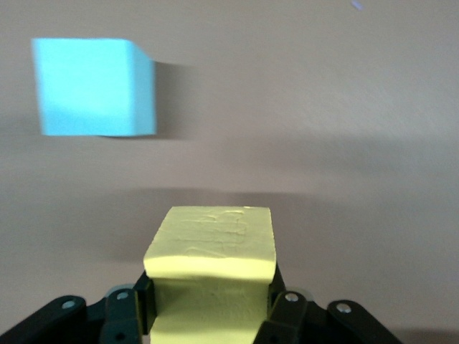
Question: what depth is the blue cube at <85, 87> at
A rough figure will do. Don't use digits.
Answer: one hundred seventy-eight millimetres

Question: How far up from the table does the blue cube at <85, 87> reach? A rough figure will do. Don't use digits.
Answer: fifty-nine millimetres

